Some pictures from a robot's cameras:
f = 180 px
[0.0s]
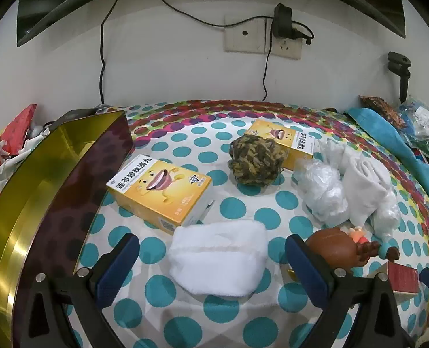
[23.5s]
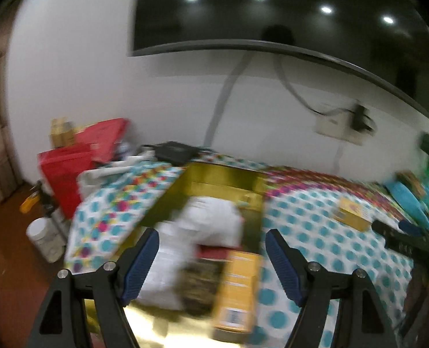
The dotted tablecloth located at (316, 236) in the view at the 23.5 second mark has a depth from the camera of 26.1 cm.
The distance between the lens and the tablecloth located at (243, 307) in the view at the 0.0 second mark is 9.6 cm.
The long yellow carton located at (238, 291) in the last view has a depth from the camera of 13.2 cm.
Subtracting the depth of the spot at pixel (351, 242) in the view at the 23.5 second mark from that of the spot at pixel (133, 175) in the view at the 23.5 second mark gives 15.3 cm.
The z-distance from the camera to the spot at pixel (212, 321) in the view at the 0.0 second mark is 8.9 cm.
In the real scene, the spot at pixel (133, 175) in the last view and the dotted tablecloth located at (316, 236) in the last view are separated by 40.8 cm, point to point.
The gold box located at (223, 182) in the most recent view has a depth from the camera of 37.0 cm.
